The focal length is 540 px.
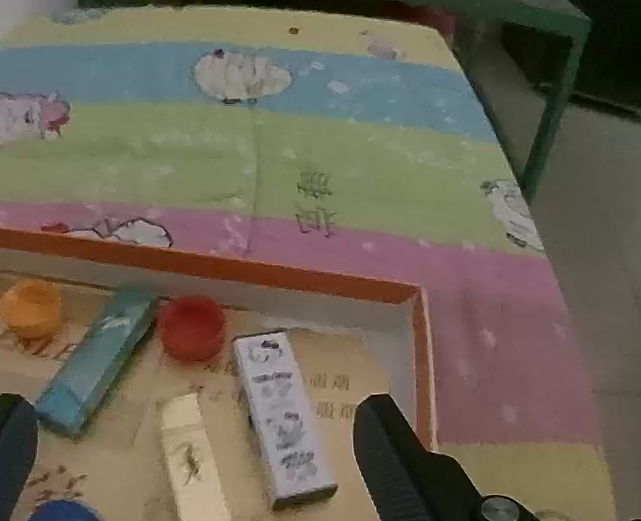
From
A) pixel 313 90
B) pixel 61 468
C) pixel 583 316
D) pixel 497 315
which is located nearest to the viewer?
pixel 61 468

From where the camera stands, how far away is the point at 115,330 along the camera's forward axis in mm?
224

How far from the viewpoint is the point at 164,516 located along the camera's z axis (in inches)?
7.11

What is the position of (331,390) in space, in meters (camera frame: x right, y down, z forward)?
(0.006, 0.057, 0.234)

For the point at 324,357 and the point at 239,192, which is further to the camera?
the point at 239,192

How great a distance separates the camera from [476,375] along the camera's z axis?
0.254 metres

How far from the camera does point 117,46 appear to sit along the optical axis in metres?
0.474

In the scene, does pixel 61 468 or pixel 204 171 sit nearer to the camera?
pixel 61 468

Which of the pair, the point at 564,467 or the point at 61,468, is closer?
the point at 61,468

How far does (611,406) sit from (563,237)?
0.452 metres

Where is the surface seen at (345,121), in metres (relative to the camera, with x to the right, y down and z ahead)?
(0.022, -0.106, 0.405)

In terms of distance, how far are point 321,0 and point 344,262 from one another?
0.607 meters

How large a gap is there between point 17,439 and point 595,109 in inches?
82.49

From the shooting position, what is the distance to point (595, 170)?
1.454 m

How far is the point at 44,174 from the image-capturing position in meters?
0.319

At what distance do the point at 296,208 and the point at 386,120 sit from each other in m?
0.140

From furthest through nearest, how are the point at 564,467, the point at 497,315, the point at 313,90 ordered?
the point at 313,90 → the point at 497,315 → the point at 564,467

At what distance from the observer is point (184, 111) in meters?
0.391

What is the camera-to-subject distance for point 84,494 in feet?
0.587

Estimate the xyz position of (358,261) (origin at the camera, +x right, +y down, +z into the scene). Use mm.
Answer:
(21, 1, 297)

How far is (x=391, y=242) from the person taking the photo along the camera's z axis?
313 millimetres

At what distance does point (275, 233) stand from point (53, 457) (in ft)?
0.559

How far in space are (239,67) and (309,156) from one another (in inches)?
5.79
